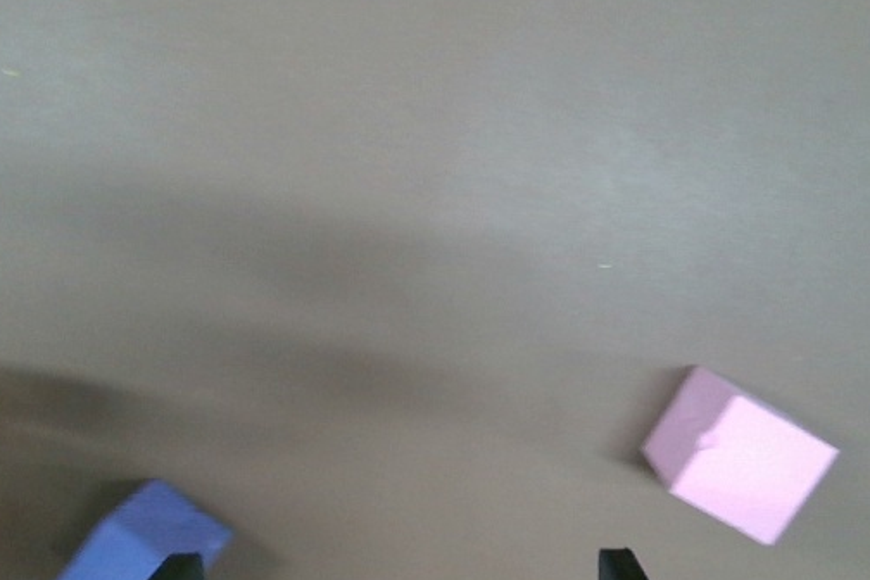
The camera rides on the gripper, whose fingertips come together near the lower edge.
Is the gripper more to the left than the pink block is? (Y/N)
Y
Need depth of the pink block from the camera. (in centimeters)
33.2
